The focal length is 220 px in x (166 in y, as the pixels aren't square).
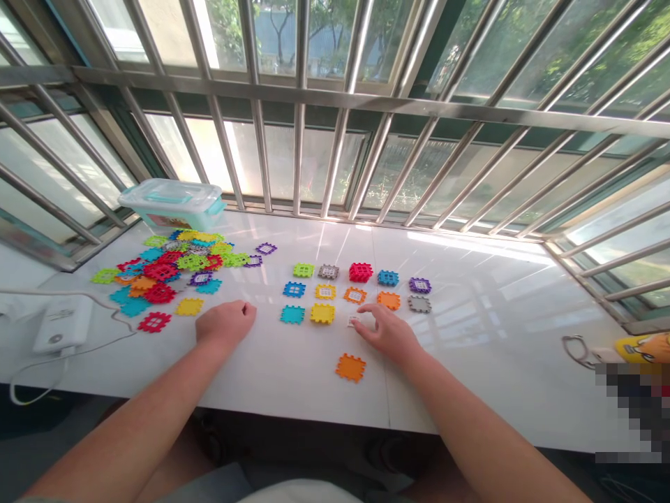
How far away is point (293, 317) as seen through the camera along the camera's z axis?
481mm

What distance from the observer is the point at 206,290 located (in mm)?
498

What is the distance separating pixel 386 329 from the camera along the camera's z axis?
1.371 feet

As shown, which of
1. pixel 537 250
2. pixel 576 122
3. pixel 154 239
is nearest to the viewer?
pixel 576 122

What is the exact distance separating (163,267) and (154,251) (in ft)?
0.306

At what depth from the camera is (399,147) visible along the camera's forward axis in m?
0.613

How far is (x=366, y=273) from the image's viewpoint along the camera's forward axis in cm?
56.7

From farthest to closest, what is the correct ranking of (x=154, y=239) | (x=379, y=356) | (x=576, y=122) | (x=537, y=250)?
(x=537, y=250) → (x=154, y=239) → (x=576, y=122) → (x=379, y=356)

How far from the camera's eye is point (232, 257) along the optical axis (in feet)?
1.901

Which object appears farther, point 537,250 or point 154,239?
point 537,250

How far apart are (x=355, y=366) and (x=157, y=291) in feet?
1.607

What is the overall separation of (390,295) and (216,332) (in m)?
0.404

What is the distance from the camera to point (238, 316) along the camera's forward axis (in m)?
0.430

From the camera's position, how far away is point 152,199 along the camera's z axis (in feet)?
1.864

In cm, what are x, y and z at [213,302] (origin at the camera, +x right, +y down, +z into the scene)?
(-28.8, 15.9, 48.1)

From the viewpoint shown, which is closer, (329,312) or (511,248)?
(329,312)

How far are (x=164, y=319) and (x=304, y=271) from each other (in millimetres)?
350

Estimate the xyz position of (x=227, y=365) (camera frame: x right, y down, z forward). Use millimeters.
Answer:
(-202, 281, 379)

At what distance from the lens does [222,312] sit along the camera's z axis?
16.39 inches

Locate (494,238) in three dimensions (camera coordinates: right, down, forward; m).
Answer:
(0.590, -0.060, 0.877)

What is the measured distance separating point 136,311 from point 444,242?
3.171 ft

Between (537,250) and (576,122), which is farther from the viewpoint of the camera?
(537,250)

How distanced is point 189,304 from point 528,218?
113.4 cm
